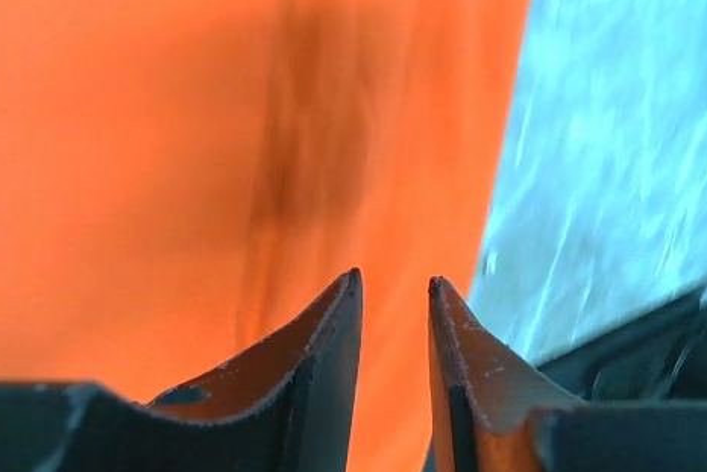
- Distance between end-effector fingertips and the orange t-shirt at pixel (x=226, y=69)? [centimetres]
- 10.2 cm
